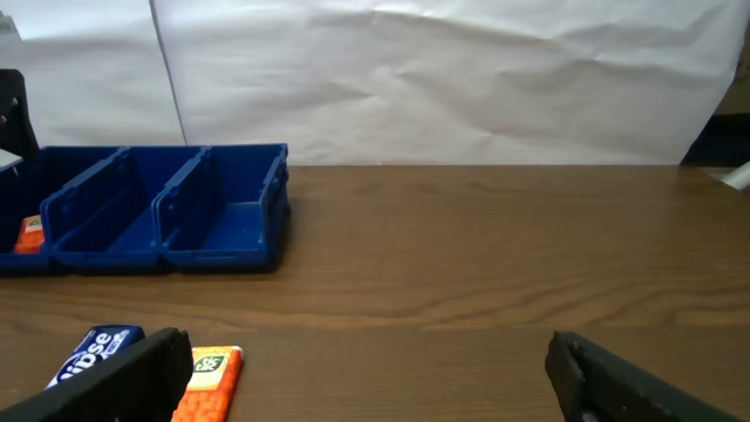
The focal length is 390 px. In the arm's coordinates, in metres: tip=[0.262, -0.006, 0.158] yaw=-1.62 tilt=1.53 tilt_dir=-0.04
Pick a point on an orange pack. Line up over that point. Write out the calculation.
Orange pack: at (29, 242)
Spot straight below the gripper: below the image
Gap right in the image: about -0.342 m
Gap up in the image: about 0.228 m
Image right, in the arm's axes = (cos(yaw), sin(yaw)) = (cos(-1.62), sin(-1.62)) = (-0.049, -0.999)
Image up, in the arm's axes = (-sin(yaw), cos(yaw)) = (0.999, -0.049)
Move = gap right * image right + gap up * image up = -0.342 * (-0.049, -0.999) + 0.228 * (0.999, -0.049) = (0.245, 0.330) m
New position = tip + move = (0.262, -0.006) + (0.245, 0.330) = (0.507, 0.324) m
Length of the move = sqrt(0.245^2 + 0.330^2) = 0.411 m
Lined up to begin with (within 0.02 m)? 0.411 >= 0.02, so no
